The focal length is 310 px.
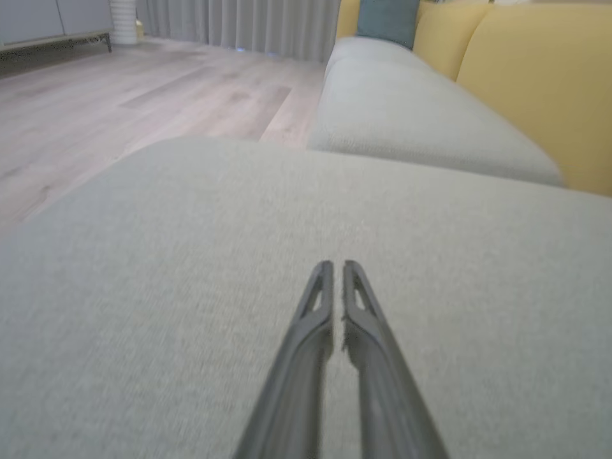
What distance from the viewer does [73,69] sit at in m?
2.096

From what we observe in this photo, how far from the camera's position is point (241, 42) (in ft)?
11.215

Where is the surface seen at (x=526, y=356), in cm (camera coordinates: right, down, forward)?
(14.8, 8.6, 19.0)

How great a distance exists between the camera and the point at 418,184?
1.230 feet

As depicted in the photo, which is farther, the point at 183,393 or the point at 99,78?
the point at 99,78

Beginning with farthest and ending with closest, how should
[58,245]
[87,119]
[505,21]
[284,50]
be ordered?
[284,50]
[87,119]
[505,21]
[58,245]

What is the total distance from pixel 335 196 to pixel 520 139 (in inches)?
24.66

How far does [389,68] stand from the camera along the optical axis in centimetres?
120.1

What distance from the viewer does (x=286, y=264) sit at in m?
0.245

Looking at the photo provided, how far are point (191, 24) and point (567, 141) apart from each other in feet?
12.363

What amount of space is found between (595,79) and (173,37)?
3881mm

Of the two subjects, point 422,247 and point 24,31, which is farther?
point 24,31

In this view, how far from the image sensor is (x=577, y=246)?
0.287 meters

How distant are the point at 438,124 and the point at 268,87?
1.865 metres

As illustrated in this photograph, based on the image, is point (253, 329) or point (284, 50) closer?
point (253, 329)

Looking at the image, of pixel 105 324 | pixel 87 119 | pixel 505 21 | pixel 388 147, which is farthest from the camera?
pixel 87 119

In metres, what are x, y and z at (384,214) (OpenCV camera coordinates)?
(0.079, -0.015, 0.309)

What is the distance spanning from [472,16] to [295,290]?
1777 mm

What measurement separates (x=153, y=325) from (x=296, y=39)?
3755 mm

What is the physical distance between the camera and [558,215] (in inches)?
13.34

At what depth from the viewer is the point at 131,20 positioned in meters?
2.779

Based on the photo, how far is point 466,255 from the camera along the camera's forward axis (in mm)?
265

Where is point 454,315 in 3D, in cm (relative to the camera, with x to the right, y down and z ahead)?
(10.8, 6.3, 21.3)
